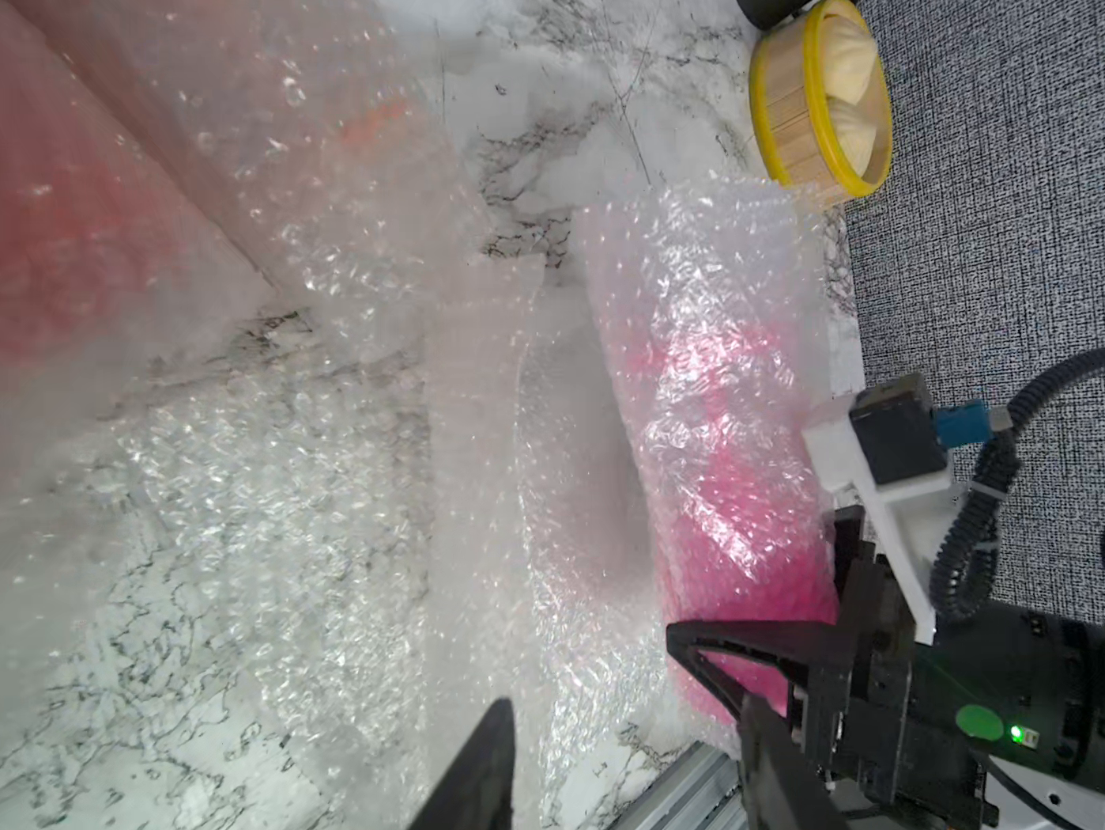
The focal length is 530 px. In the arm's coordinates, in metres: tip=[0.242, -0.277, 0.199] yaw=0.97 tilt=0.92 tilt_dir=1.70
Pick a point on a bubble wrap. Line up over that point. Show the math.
Bubble wrap: at (302, 513)
Going straight down, the gripper lands at: (618, 721)
Offset right in the picture ~ -0.007 m
Offset up in the picture ~ 0.026 m
Picture right, in the arm's axes = (cos(yaw), sin(yaw)) = (cos(0.97), sin(0.97)) = (0.565, 0.825)
Picture up, in the arm's axes = (-sin(yaw), cos(yaw)) = (-0.825, 0.565)
Move = offset right * picture right + offset up * picture up = -0.007 * (0.565, 0.825) + 0.026 * (-0.825, 0.565) = (-0.025, 0.009) m
New position = tip + move = (0.242, -0.277) + (-0.025, 0.009) = (0.217, -0.268) m
Distance to move = sqrt((-0.025)**2 + 0.009**2) = 0.027 m
Lined up before the move (within 0.02 m)? 0.027 >= 0.02, so no
